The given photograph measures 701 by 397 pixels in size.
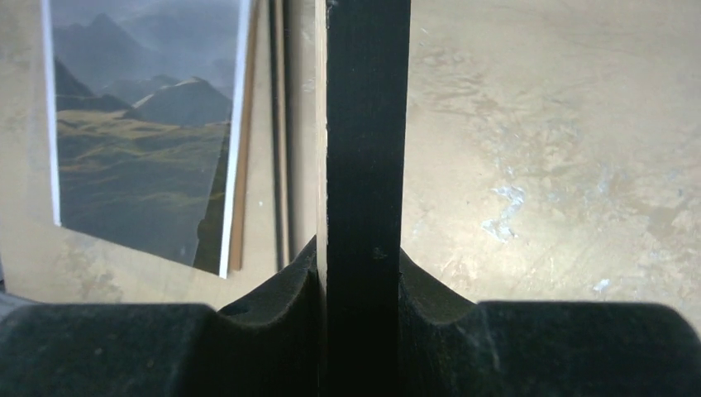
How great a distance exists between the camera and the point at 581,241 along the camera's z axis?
0.346 metres

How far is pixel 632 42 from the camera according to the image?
30.1 cm

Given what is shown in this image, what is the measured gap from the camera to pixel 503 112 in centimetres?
34.0

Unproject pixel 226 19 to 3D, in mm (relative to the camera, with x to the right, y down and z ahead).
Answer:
(-145, -205, 393)

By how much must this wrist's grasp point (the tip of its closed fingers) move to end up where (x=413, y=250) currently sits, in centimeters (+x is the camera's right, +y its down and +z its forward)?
(6.3, 3.5, 24.4)

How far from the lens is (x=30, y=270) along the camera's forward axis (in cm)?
57.4

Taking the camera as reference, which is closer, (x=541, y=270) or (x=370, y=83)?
(x=370, y=83)

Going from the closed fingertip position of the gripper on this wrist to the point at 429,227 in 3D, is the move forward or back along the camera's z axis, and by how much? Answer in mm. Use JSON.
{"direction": "forward", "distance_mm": 234}

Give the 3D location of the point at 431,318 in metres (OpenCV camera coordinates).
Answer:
(0.013, 0.020, 0.064)

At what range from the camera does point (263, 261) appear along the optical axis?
44.9 centimetres

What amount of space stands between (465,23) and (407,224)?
0.204m

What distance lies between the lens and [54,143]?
0.499m

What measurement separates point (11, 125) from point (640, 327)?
725 mm

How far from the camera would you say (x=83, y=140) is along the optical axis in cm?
48.4

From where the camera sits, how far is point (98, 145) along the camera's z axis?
479 mm

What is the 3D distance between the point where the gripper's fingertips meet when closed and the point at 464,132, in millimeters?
246

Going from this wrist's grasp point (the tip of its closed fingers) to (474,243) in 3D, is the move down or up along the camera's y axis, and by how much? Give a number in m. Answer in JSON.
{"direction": "down", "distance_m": 0.025}

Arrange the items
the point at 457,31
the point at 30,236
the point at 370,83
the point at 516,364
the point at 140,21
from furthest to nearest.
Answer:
1. the point at 30,236
2. the point at 140,21
3. the point at 457,31
4. the point at 370,83
5. the point at 516,364

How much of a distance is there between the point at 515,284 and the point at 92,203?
1.852 feet

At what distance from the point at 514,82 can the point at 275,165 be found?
26.4 cm

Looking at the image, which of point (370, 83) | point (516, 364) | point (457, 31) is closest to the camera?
point (516, 364)

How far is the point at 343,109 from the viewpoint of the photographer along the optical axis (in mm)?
82

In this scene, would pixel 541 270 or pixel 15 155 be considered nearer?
pixel 541 270

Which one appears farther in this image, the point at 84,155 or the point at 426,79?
the point at 84,155

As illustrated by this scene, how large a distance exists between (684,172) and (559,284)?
0.145 meters

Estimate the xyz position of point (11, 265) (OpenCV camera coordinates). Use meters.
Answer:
(-0.569, 0.099, 0.584)

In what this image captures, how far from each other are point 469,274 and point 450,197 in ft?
0.282
